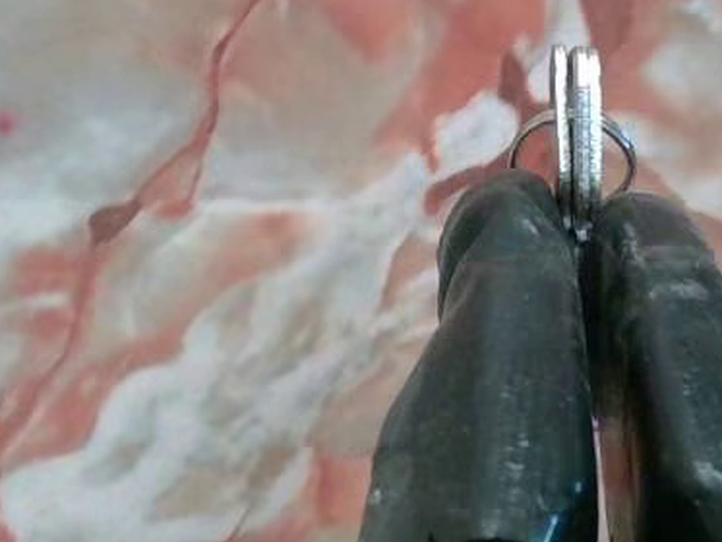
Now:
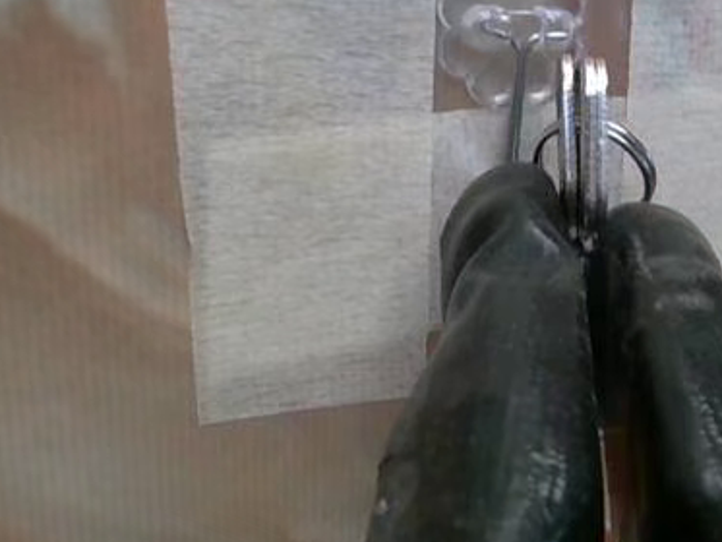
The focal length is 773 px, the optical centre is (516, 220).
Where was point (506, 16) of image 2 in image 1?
out of view
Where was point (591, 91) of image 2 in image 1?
moved
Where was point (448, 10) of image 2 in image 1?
out of view
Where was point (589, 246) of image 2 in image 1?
on the gripper
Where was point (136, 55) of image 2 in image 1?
out of view
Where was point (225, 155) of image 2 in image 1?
out of view
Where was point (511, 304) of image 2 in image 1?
on the gripper
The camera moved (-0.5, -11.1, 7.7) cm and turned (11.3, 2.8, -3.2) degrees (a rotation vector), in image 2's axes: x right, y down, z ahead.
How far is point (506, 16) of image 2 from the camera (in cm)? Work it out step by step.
Same point in image 1: out of view, so can't triangulate
Estimated depth ≈ 11.1 cm
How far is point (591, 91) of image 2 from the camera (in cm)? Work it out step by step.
Same point in image 1: it moved, so can't triangulate
Estimated depth ≈ 11.8 cm
